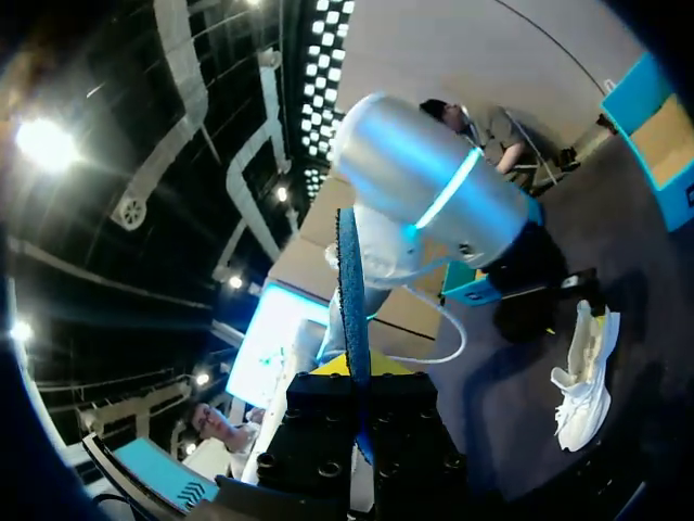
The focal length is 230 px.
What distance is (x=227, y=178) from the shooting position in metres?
4.29

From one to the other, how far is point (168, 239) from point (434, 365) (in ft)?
16.99

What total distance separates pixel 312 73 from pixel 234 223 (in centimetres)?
406.8

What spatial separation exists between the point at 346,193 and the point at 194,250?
4.11 metres

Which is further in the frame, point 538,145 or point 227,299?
point 227,299

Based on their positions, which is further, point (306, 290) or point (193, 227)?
point (193, 227)

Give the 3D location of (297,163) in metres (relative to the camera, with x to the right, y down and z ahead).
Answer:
(-1.849, -2.949, 5.881)

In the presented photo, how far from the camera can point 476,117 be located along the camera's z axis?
3.367 feet

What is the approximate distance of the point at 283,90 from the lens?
3.99 metres

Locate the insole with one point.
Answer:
(354, 293)

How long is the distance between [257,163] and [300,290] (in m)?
4.52

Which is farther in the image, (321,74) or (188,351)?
(188,351)

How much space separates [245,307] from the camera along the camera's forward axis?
6303 millimetres

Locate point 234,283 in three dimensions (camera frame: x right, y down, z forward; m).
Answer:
(-3.729, 0.498, 5.937)

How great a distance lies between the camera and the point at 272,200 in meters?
5.86

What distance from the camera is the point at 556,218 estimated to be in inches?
19.12

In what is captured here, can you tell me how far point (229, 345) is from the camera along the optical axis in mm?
5918

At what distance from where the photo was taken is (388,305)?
2.20 m
